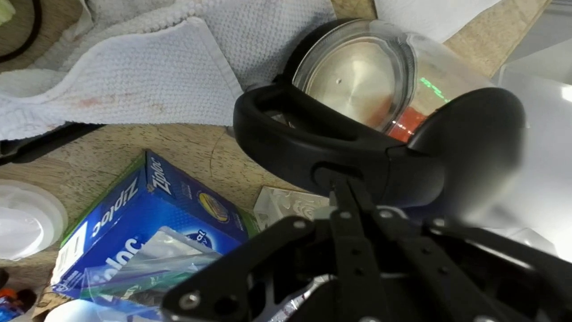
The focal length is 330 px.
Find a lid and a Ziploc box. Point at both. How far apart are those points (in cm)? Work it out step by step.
Lid: pixel (32, 211), depth ≈ 30.0 cm
Ziploc box: pixel (155, 198), depth ≈ 27.4 cm
Gap in the image plane ≈ 12.3 cm
Depth gap = 30.0 - 27.4 = 2.6 cm
Total distance = sqrt(gap in the image plane^2 + depth gap^2) = sqrt(12.3^2 + 2.6^2) = 12.6 cm
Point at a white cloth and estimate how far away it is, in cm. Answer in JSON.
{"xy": [435, 18], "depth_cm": 36.6}
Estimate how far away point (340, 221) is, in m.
0.123
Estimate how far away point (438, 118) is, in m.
0.204
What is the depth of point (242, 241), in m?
0.342
